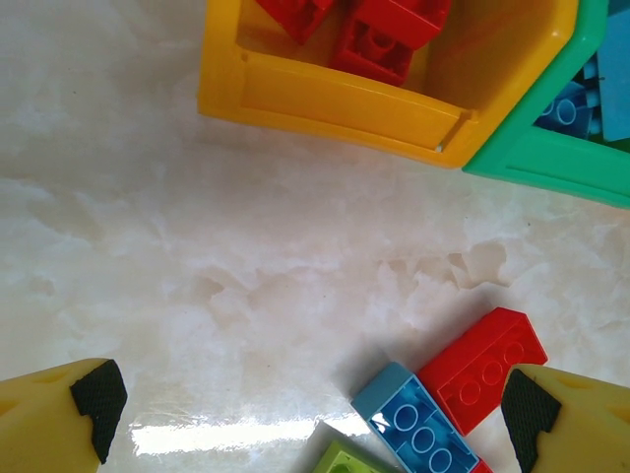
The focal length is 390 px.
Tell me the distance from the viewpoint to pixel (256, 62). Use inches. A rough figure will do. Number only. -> 5
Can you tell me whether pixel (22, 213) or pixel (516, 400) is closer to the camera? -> pixel (516, 400)
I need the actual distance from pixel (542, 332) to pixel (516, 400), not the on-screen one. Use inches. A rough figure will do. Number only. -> 7
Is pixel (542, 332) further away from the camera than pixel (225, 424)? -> Yes
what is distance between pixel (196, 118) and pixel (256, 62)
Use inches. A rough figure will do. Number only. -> 2
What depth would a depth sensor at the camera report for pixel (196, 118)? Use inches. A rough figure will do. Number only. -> 7
